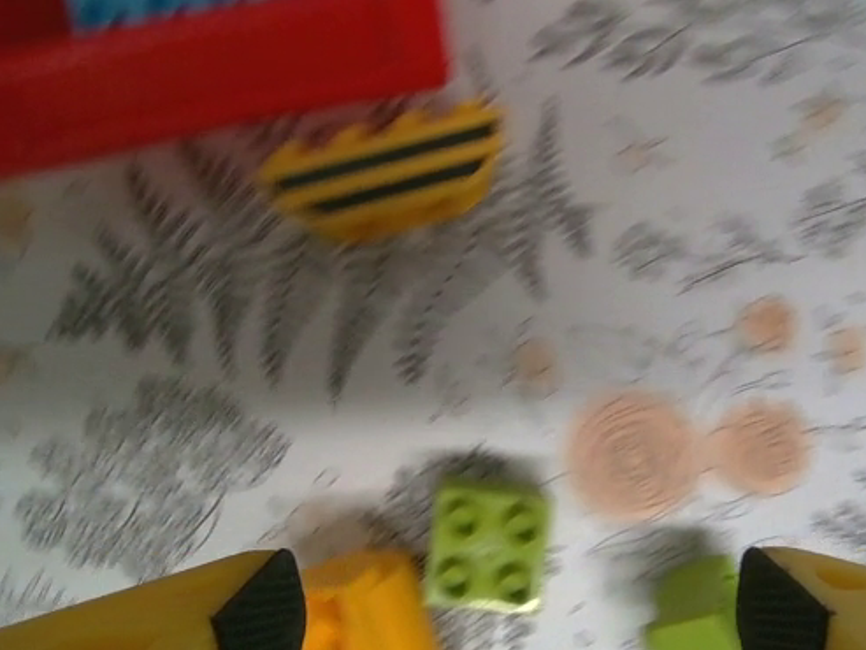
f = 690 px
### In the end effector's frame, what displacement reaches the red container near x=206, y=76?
left 75 mm, then up 56 mm, then forward 104 mm

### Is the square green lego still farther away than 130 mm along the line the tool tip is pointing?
no

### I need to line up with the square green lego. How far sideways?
left 7 mm

